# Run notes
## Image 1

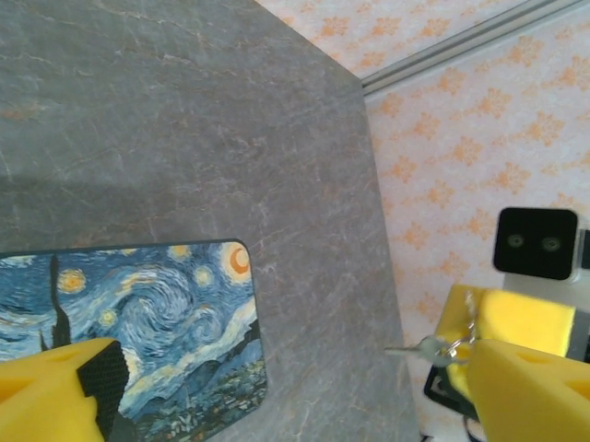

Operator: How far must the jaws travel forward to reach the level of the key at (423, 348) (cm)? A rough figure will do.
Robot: approx. 5 cm
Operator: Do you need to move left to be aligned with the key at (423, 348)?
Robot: no
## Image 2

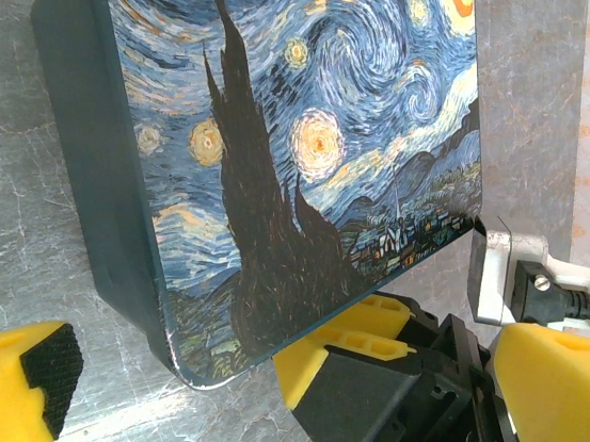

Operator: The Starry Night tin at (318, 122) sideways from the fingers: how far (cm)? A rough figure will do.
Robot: 1 cm to the right
